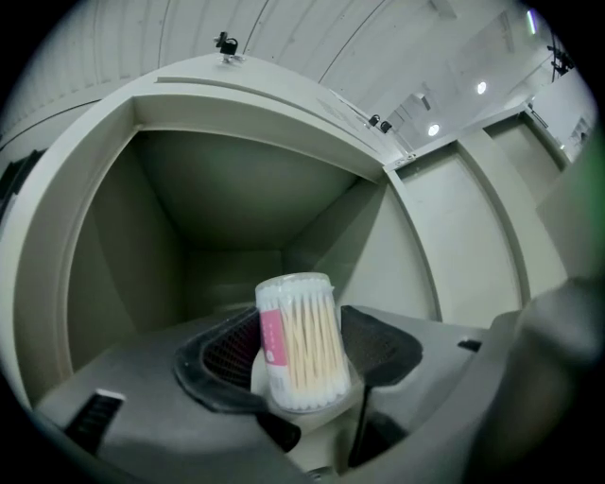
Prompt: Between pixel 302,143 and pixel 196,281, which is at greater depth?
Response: Pixel 196,281.

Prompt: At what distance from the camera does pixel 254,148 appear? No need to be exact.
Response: 12 cm.

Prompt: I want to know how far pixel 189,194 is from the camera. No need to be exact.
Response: 15 cm.

